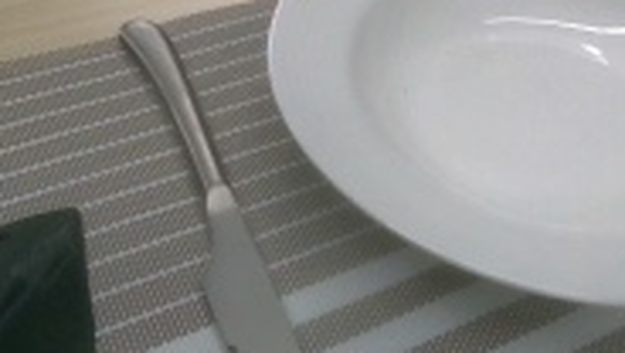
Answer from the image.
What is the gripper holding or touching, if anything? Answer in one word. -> Nothing
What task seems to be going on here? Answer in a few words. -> Setting or clearing a table
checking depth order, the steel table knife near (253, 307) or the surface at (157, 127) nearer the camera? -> the steel table knife near (253, 307)
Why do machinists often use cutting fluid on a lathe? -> It cools and lubricates the cutting tool and the workpiece.
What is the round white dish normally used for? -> It is normally used for serving and holding food.
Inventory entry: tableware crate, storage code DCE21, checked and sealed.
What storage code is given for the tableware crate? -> The storage code for the tableware crate is DCE21.
